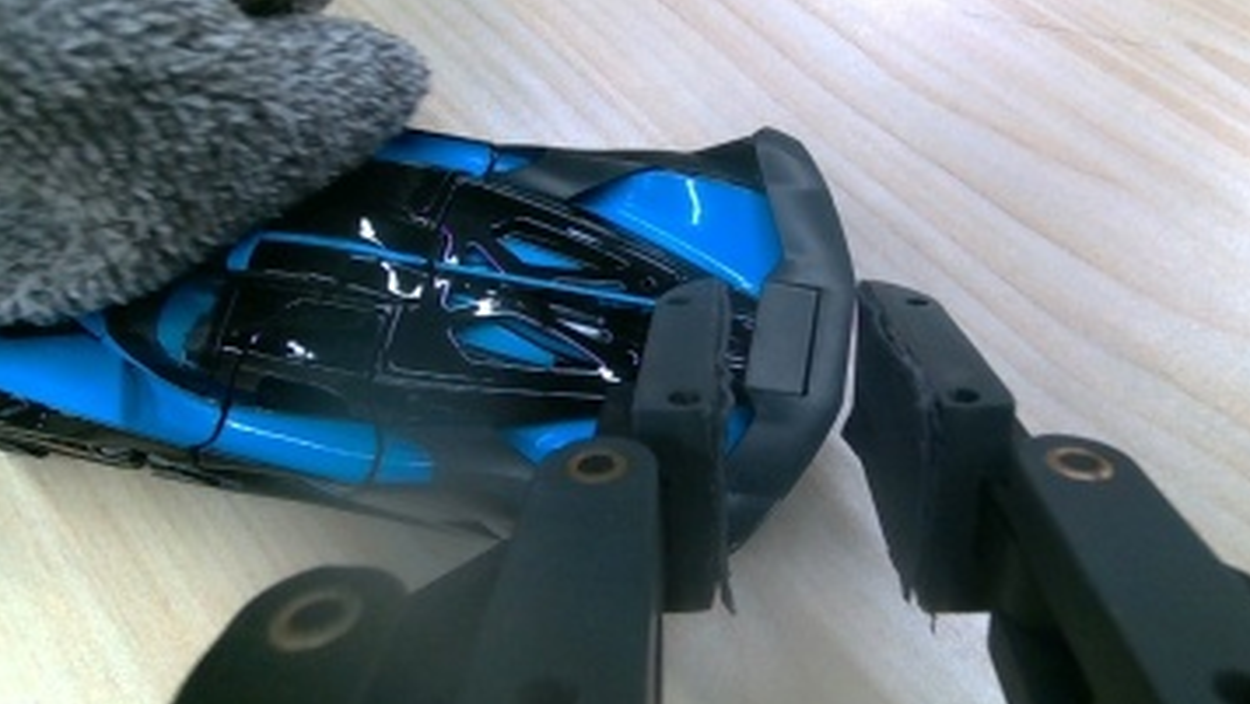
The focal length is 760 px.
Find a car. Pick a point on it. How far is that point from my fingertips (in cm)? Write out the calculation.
Where the fingertips would meet: at (784, 345), depth ≈ 11.2 cm
Car: at (393, 348), depth ≈ 9.5 cm
Forward = object depth − fingertip depth = 9.5 − 11.2 = -1.7 cm
Right of the fingertips ≈ -5.0 cm
Down from the fingertips ≈ -0.1 cm
Distance = √(forward² + right² + down²) = √((-1.7)² + (-5.0)² + (-0.1)²) = 5.3 cm
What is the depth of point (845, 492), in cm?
13.1
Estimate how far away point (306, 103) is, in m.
0.11
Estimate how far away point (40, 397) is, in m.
0.11
